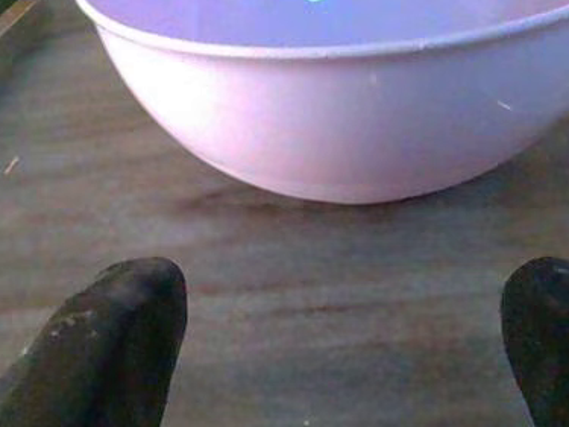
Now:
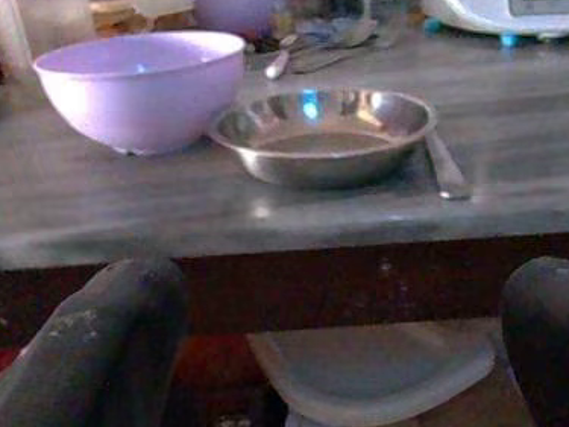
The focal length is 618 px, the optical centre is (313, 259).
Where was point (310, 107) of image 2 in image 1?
out of view
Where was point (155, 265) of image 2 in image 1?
on the gripper
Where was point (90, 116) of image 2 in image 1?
[232, 149]
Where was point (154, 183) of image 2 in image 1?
[415, 357]
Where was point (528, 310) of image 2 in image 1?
on the gripper
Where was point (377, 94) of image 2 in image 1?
out of view
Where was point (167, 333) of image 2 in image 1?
on the gripper
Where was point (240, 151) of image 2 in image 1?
out of view
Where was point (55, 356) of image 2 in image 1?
on the gripper
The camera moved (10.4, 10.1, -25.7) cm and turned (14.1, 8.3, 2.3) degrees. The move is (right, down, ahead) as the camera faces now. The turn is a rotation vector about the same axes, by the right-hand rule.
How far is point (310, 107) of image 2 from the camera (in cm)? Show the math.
Same point in image 1: out of view, so can't triangulate
Estimated depth ≈ 43.9 cm
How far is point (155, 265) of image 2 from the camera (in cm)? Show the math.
Same point in image 1: it moves with the camera, so can't triangulate
Estimated depth ≈ 9.4 cm
